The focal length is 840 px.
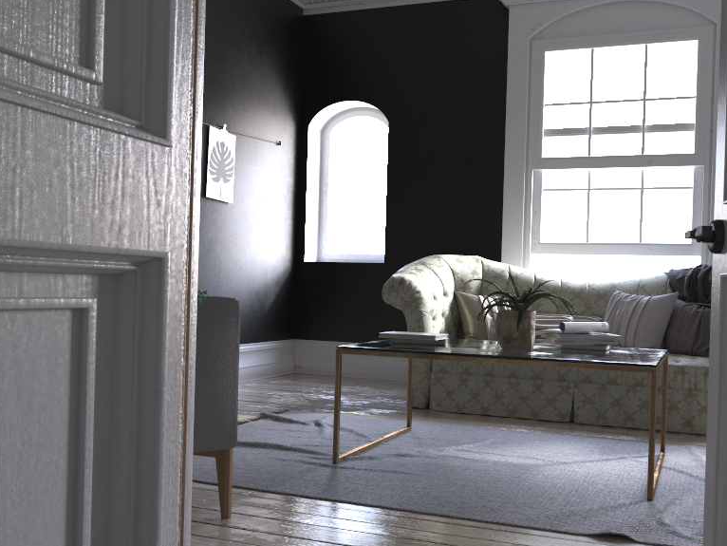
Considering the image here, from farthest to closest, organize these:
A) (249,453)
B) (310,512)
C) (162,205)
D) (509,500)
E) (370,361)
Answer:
1. (370,361)
2. (249,453)
3. (509,500)
4. (310,512)
5. (162,205)

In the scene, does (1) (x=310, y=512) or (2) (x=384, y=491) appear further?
(2) (x=384, y=491)

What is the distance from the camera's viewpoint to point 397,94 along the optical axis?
7830 millimetres

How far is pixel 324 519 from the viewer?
9.95ft

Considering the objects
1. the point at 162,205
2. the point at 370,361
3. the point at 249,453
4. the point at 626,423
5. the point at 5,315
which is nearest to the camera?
the point at 5,315

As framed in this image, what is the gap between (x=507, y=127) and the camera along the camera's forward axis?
729 cm

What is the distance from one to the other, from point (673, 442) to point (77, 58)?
4.52 metres

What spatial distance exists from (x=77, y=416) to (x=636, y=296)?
5515 mm

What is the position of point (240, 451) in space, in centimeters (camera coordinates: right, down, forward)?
(-62, 90, 421)

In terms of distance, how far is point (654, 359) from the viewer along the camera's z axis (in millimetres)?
3752

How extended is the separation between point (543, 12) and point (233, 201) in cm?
307

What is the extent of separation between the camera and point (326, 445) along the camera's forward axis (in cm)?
440

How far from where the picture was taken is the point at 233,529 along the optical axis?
289cm

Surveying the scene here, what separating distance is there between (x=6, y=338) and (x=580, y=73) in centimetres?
674

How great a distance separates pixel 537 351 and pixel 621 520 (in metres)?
1.06

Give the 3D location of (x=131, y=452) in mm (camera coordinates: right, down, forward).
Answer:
(-333, 258, 1202)

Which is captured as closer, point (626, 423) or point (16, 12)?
point (16, 12)

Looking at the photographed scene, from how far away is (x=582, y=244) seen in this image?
280 inches

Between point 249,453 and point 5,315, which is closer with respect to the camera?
point 5,315

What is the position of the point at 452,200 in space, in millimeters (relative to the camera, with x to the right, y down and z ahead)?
(800, -649, 7603)

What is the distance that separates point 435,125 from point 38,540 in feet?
22.7

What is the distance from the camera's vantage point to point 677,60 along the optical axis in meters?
6.83

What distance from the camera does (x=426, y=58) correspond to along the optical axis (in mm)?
7732
